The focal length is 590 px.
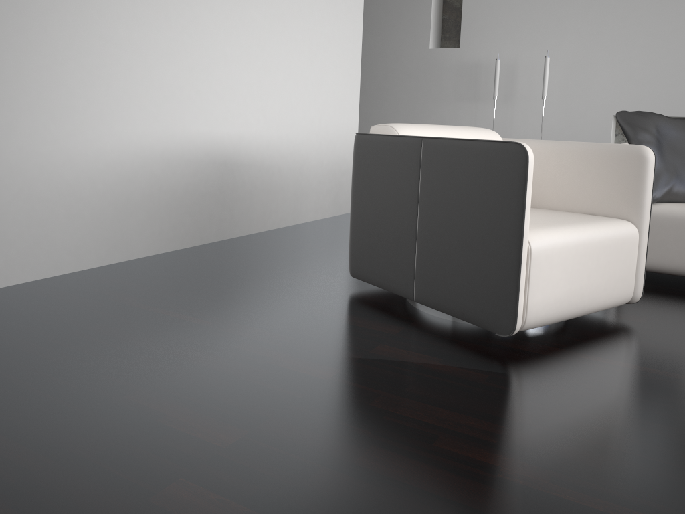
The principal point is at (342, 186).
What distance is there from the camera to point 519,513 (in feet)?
3.50

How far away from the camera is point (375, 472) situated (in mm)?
1177

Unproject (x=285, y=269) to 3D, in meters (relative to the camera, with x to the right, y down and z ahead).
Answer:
(-0.27, 0.39, 2.79)

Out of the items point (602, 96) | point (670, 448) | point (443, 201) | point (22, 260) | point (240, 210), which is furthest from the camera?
point (602, 96)

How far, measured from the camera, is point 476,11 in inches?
219

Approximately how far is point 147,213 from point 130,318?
3.20 feet

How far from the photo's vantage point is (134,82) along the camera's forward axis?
9.11 ft

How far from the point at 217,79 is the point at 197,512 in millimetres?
2545

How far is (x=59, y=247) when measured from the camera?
98.9 inches

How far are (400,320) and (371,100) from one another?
4.31 meters

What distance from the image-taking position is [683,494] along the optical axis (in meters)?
1.15

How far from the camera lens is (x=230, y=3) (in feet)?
10.8

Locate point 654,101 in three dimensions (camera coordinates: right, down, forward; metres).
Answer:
(2.58, -0.70, 4.88)

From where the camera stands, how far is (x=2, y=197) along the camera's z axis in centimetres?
228

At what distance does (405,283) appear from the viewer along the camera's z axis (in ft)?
7.26

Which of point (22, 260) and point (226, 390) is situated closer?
point (226, 390)

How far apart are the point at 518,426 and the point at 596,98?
433 centimetres

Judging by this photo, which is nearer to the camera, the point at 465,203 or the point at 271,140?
the point at 465,203

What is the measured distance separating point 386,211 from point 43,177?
1415 millimetres

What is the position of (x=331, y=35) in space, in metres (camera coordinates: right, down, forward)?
(-0.08, -1.09, 4.24)

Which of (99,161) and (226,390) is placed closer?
(226,390)

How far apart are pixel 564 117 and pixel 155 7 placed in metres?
3.76

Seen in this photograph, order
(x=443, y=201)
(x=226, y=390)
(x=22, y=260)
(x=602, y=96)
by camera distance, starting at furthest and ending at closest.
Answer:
1. (x=602, y=96)
2. (x=22, y=260)
3. (x=443, y=201)
4. (x=226, y=390)
